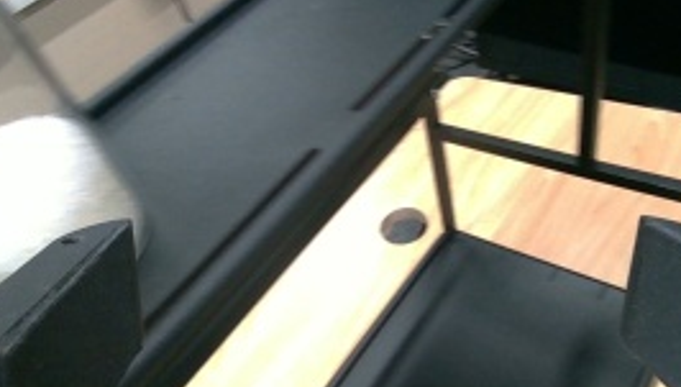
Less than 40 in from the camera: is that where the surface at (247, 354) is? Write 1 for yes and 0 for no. 1
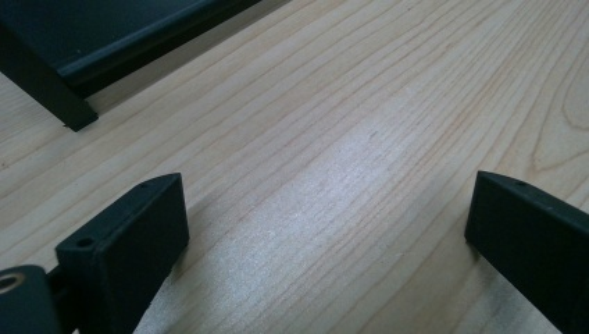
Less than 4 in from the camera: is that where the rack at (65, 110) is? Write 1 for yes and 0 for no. 1
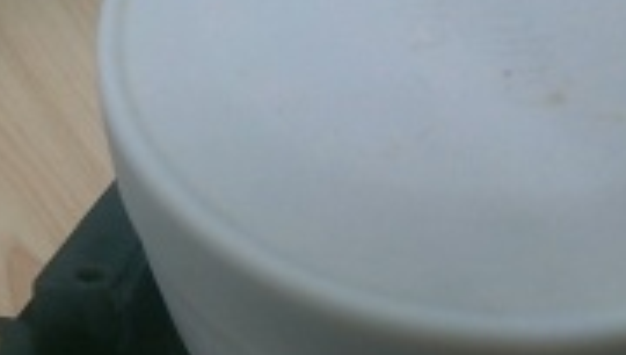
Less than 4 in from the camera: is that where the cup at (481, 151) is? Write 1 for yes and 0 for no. 1
